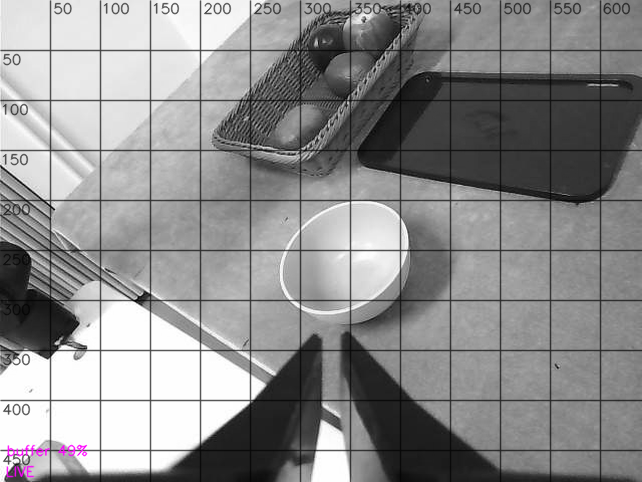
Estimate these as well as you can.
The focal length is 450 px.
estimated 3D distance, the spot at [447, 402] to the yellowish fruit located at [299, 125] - 35 cm.
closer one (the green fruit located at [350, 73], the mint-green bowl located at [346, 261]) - The mint-green bowl.
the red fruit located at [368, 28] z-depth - 58 cm.
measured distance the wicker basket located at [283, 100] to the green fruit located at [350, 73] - 13 cm.
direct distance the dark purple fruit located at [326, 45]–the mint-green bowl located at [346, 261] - 34 cm.
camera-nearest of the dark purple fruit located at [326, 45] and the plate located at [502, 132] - The plate.
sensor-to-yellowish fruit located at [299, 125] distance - 54 cm.
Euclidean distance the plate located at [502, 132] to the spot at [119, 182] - 60 cm.
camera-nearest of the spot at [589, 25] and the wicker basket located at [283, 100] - The spot at [589, 25].
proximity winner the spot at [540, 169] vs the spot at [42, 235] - The spot at [540, 169].
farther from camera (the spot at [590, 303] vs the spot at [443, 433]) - The spot at [590, 303].
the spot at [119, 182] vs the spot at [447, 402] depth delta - 42 cm.
